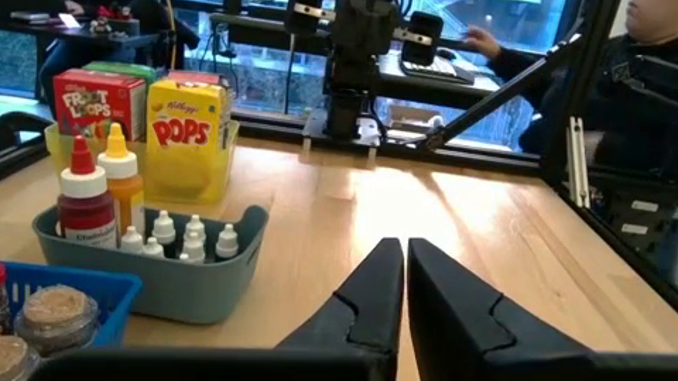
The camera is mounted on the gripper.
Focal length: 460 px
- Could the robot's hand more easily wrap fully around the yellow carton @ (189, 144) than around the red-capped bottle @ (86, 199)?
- No.
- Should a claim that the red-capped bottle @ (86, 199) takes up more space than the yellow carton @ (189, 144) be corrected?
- Yes.
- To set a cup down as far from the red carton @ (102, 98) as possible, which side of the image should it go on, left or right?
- Right.
